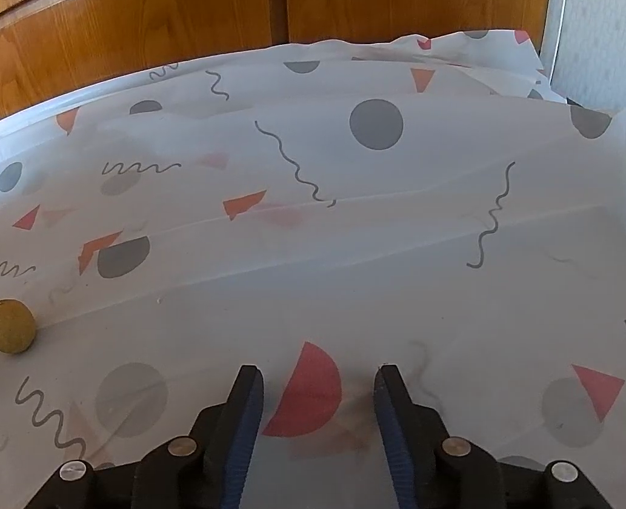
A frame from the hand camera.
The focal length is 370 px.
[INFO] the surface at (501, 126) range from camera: 18.2 cm
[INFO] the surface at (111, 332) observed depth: 13.6 cm
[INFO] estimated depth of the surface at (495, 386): 11.3 cm
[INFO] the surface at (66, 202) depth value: 21.4 cm
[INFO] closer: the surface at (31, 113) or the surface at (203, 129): the surface at (203, 129)
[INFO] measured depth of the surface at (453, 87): 28.0 cm
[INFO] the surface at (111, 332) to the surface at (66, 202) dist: 13.4 cm
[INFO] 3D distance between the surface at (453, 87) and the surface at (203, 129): 20.6 cm
